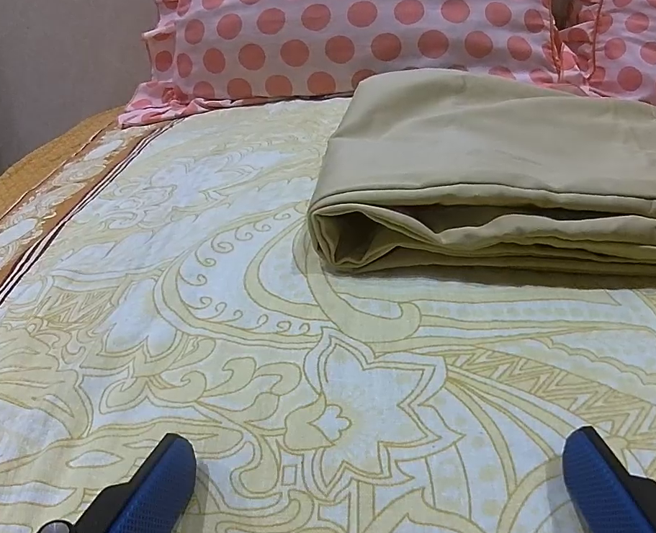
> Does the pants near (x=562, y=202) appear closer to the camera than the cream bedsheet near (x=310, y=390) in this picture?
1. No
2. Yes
1
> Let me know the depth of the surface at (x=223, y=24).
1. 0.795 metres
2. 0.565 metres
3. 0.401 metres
3
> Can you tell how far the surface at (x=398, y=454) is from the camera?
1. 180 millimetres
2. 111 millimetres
2
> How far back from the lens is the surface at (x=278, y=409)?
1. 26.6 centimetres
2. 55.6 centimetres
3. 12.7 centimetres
3
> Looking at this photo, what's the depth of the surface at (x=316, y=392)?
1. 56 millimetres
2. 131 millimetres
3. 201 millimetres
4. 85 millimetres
2
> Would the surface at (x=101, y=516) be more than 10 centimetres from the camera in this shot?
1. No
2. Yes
1
